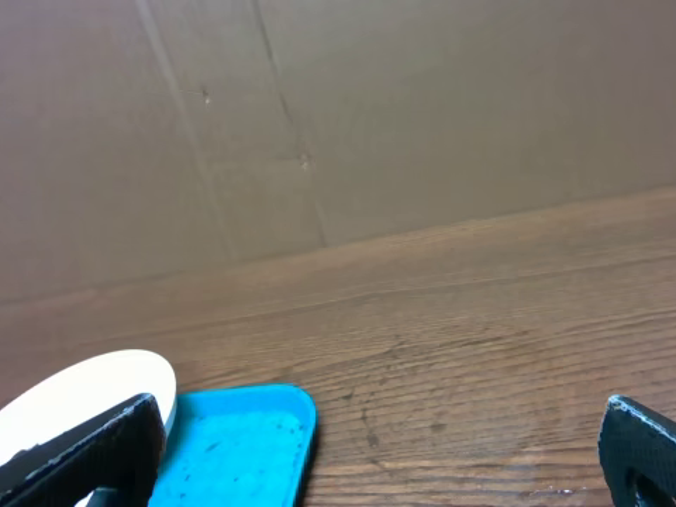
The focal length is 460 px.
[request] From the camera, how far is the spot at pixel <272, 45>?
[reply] About 0.550 m.
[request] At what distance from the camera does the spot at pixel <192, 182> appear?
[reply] About 0.652 m.
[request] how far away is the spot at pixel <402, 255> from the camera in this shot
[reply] About 0.571 m.
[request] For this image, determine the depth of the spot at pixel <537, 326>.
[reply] About 0.380 m.
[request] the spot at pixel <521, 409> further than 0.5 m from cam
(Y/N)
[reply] N.
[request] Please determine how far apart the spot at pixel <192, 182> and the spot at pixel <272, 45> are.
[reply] About 0.218 m.
